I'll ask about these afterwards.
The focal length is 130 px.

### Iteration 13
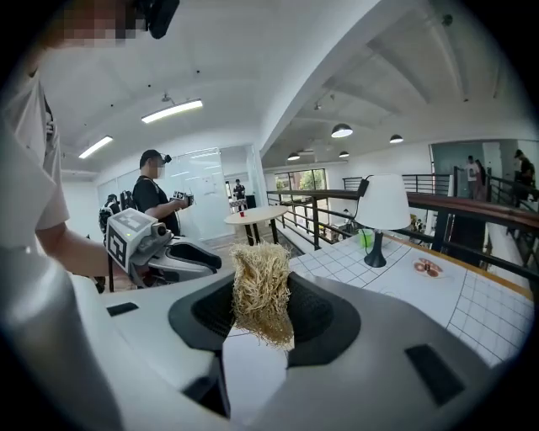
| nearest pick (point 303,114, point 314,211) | point 314,211 |
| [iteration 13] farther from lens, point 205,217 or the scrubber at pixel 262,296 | point 205,217 |
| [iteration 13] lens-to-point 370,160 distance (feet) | 16.1 |

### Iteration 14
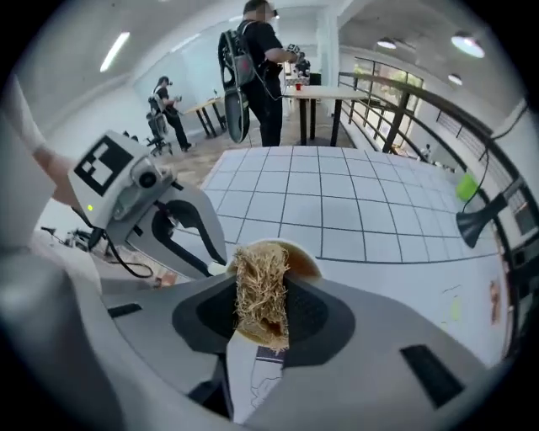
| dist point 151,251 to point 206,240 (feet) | 0.2 |
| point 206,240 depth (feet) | 0.4 |

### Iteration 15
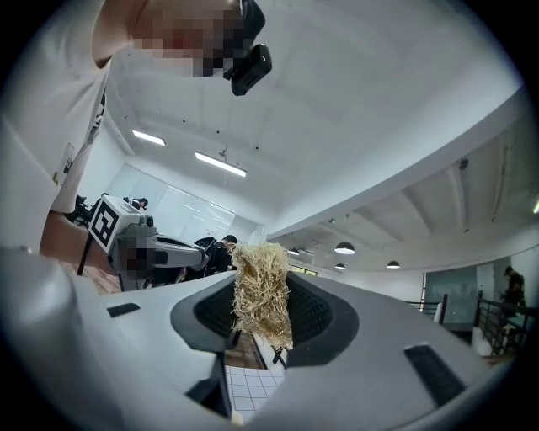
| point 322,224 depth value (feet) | 15.8 |
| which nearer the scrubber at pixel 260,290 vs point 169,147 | scrubber at pixel 260,290 |
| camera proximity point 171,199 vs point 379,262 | point 171,199 |
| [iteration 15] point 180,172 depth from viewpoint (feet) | 11.2 |
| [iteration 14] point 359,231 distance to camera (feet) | 0.6 |
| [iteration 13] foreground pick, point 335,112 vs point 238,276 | point 238,276 |
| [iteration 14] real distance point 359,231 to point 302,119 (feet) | 5.1 |
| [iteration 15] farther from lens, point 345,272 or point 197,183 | point 345,272 |
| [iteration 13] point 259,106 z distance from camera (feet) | 8.3 |
